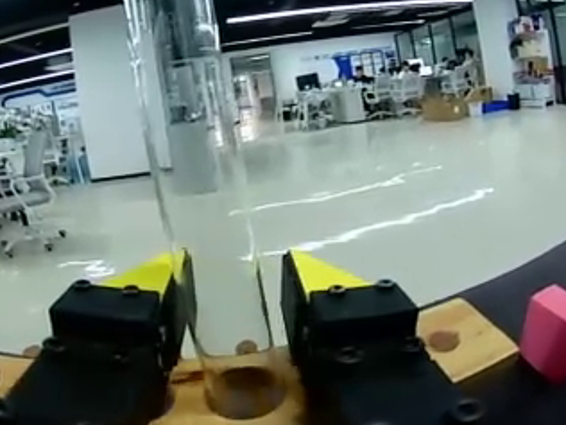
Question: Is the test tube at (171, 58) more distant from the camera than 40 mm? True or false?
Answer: true

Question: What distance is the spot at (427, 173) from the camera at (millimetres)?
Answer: ~3232 mm

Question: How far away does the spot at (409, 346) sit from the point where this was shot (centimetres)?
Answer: ~8 cm

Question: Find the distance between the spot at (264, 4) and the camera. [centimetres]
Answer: ~449 cm

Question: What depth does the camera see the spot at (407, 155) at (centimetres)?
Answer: ~389 cm

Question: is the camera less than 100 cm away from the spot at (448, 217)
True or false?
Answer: false

